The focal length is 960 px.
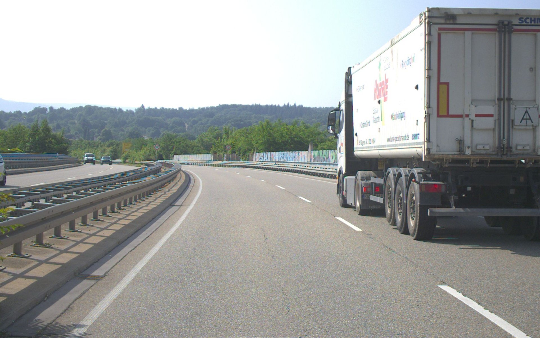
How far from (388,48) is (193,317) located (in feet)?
40.6

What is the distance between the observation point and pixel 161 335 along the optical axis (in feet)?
26.6

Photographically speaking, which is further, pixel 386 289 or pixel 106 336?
pixel 386 289

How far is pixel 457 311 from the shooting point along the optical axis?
9.38 metres

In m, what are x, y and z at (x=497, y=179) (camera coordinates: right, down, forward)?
(3.59, 0.21, 15.11)

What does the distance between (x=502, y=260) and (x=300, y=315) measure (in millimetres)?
5771

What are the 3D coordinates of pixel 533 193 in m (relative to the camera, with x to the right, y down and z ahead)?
(4.13, 0.43, 15.00)

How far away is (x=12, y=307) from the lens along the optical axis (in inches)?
351

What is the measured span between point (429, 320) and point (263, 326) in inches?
63.8

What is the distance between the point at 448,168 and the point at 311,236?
9.14 feet

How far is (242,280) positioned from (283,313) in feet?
8.13

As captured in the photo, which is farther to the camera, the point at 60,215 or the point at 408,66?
the point at 408,66

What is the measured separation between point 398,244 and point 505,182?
2.10m

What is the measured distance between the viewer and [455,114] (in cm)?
1446

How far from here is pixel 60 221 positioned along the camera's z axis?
1278 cm

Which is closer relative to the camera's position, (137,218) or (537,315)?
(537,315)

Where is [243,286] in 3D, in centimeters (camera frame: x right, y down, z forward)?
(-28, 138, 1105)

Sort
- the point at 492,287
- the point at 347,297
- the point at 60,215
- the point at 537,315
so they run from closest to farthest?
the point at 537,315 < the point at 347,297 < the point at 492,287 < the point at 60,215

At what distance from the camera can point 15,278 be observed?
35.2ft

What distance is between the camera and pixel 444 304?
9.88m

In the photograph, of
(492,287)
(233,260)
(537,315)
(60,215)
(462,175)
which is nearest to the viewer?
(537,315)

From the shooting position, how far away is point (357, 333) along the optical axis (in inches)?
325

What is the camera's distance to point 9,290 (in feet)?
32.5
